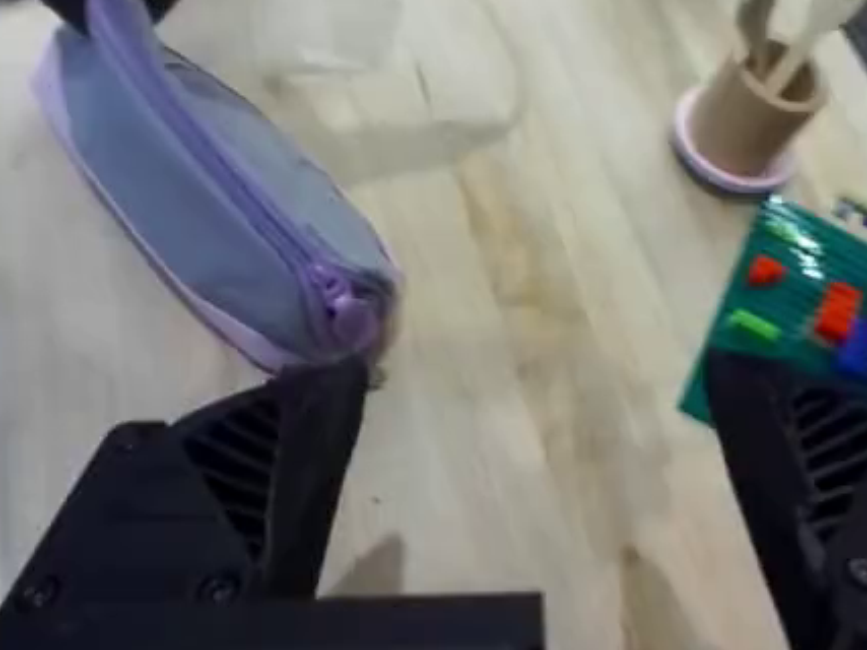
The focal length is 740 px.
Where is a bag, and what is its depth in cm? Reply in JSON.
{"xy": [206, 214], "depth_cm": 29.4}
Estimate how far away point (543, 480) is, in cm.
34.8
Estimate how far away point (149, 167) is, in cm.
30.2
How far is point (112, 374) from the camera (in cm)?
33.3
